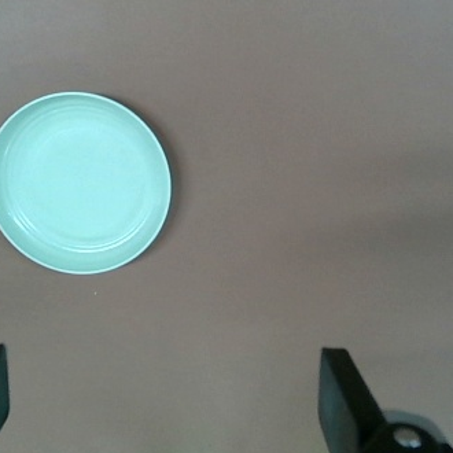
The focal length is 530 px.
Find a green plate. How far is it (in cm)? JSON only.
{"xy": [78, 181], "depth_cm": 58.1}
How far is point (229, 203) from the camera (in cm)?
58.7
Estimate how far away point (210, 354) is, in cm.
62.6
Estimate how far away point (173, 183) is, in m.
0.583
